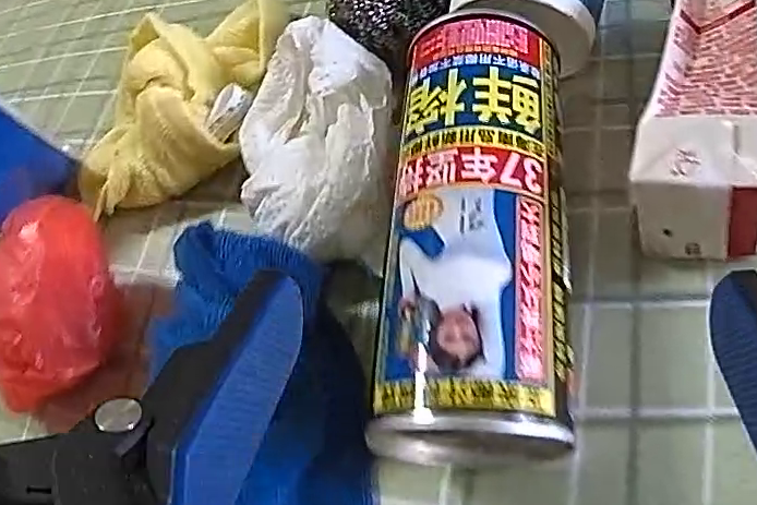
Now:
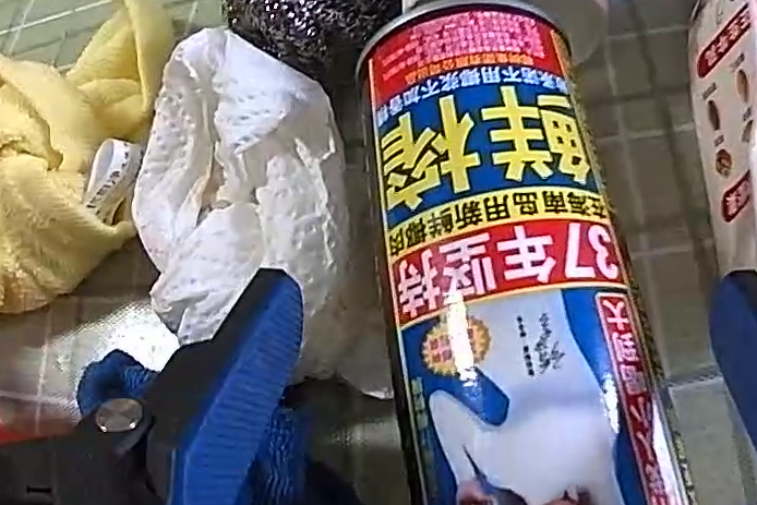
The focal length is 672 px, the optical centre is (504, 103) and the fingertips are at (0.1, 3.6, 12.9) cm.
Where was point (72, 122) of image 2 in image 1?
[205, 71]
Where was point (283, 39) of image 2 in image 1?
[363, 29]
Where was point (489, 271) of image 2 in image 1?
[452, 171]
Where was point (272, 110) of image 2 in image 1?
[346, 73]
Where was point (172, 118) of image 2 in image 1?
[278, 74]
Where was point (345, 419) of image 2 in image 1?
[359, 296]
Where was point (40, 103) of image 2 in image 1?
[183, 53]
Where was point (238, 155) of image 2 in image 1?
[319, 101]
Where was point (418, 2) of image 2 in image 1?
[454, 11]
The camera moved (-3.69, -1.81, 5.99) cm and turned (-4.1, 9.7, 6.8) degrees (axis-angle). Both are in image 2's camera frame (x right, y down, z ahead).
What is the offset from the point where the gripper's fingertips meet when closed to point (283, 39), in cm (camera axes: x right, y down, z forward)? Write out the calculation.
Same point in image 1: (363, 29)
Lens distortion: too large to triangulate
Depth by eye ≈ 15.5 cm
Right of the camera ≈ -5.3 cm
Down from the camera ≈ -1.5 cm
Offset = (right, down, depth) - fingertips = (-5.3, -1.5, 15.5) - (0.1, 3.6, 12.9) = (-5.4, -5.1, 2.6) cm
Is that point where the fingertips would close? no
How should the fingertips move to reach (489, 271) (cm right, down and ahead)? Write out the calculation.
Same point in image 1: (452, 171)
Lens distortion: small
Corrected for the turn = (452, 171) rotated by (4.1, -9.7, -6.8) degrees = (342, 137)
Shift in x = 342 - 489 = -147 px
Pixels from centre = 342 - 504 = -162 px
Depth = (focal length · move right - pixels from centre · move ahead) / shift = (672 · (-3.69) - (-162) · 5.99) / (-147) = (-2479.68 - (-970.38)) / (-147) = -1509.3 / (-147) = 10.3 cm
Right of the camera = (x - centre x) · depth / focal length = (489 - 504) · 10.3 / 672 = -0.2 cm
Down from the camera = (y - centre y) · depth / focal length = (271 - 103) · 10.3 / 672 = 2.6 cm
Offset = (right, down, depth) - fingertips = (-0.2, 2.6, 10.3) - (0.1, 3.6, 12.9) = (-0.3, -1.0, -2.6) cm
Is that point where the fingertips would close? maybe
